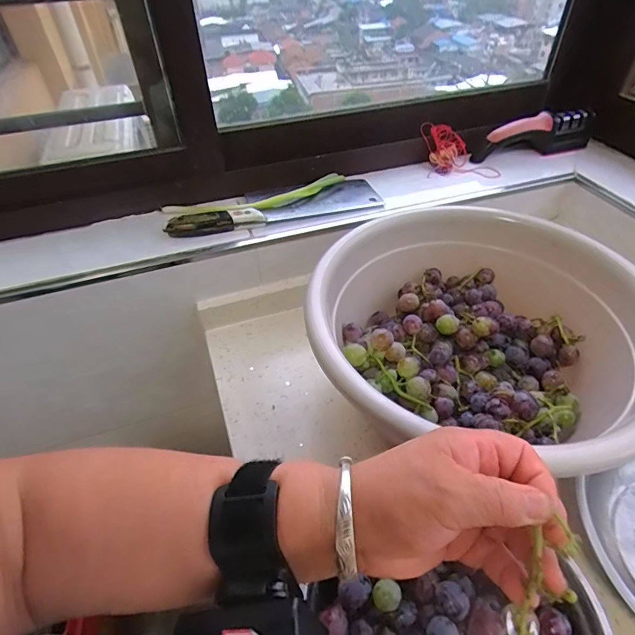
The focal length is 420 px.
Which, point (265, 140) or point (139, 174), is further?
point (265, 140)

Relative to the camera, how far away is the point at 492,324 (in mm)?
483

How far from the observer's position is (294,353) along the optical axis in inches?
22.23

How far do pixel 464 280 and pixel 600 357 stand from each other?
194 mm

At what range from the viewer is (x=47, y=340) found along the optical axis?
1.740 feet

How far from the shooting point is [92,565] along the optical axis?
21.5 centimetres

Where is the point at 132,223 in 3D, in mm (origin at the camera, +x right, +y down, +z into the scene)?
(-259, -131, 591)

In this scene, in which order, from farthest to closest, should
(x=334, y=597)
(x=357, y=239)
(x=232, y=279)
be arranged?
(x=232, y=279), (x=357, y=239), (x=334, y=597)

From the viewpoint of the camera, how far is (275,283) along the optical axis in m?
0.602

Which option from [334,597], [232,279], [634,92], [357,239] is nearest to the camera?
[334,597]

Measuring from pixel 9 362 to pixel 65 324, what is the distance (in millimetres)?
103

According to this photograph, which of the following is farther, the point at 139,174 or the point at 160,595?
the point at 139,174

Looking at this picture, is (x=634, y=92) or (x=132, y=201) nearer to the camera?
(x=132, y=201)

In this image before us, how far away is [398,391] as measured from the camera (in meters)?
0.434

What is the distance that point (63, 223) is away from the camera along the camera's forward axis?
56.3cm

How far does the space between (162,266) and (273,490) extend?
0.385m

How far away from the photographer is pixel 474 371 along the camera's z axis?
1.583ft

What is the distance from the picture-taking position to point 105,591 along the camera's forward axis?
217 mm

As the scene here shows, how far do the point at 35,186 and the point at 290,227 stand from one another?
1.066 feet

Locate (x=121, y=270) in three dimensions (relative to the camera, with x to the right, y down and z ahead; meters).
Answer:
(-0.238, -0.058, 0.514)

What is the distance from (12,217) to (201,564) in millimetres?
520

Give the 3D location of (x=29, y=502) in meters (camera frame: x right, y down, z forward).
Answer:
(-0.149, 0.096, 0.219)

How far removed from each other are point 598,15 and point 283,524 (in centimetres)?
83.1
